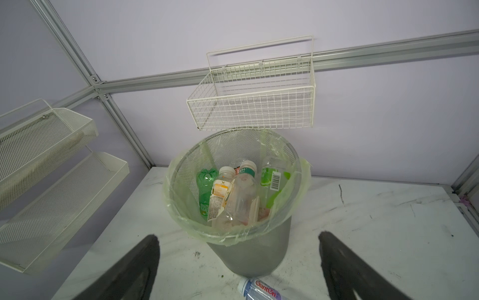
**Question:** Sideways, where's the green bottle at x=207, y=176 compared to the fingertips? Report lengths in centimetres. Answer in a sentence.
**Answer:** The side offset from the fingertips to the green bottle at x=207, y=176 works out to 6.9 centimeters to the left.

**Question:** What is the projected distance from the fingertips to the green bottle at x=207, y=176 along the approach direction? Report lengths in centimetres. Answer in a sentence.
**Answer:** In the gripper's forward direction, the gap from the tips to the green bottle at x=207, y=176 measures 27.3 centimeters.

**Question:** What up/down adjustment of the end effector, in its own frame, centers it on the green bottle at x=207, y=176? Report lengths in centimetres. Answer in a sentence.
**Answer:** For the arm to point straight at the green bottle at x=207, y=176, its up/down shift in the gripper frame is 16.1 centimeters down.

